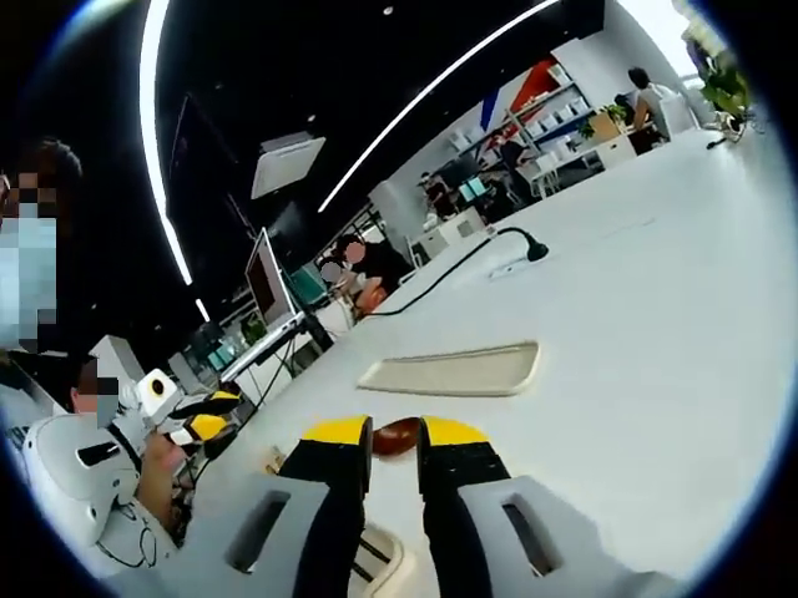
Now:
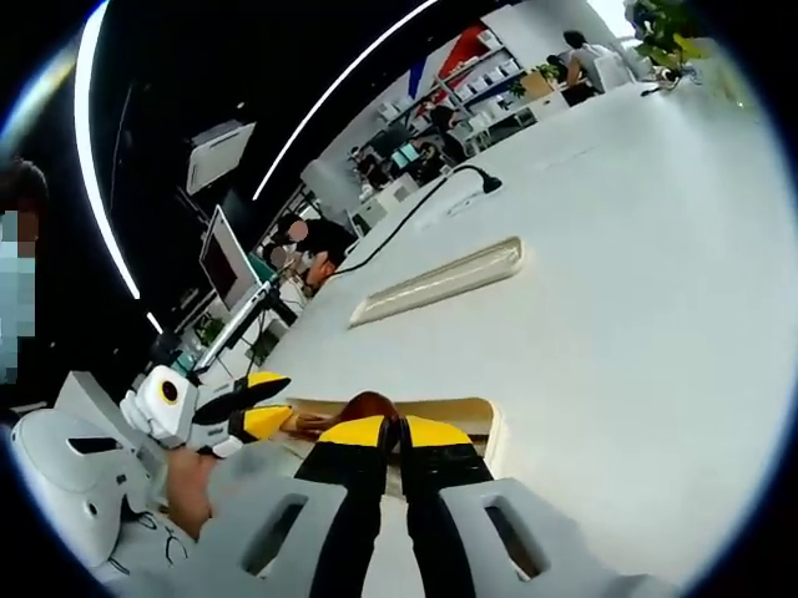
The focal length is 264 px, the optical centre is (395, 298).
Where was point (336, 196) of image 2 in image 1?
[401, 220]
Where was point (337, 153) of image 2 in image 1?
[407, 177]
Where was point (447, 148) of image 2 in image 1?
[514, 186]
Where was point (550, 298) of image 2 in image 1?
[586, 349]
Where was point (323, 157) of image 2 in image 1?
[393, 179]
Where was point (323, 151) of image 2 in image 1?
[393, 173]
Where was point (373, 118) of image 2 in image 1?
[445, 147]
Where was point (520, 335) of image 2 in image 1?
[555, 379]
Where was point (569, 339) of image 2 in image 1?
[595, 386]
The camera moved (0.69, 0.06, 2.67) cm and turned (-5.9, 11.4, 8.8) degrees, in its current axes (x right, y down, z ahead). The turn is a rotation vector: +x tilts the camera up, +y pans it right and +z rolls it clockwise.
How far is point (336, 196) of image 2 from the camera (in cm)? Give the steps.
Match in image 1: (401, 220)
Lens distortion: too large to triangulate
Depth ≈ 515.0 cm
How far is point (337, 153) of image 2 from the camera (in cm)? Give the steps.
Match in image 1: (407, 177)
Lens distortion: too large to triangulate
Depth ≈ 492.2 cm
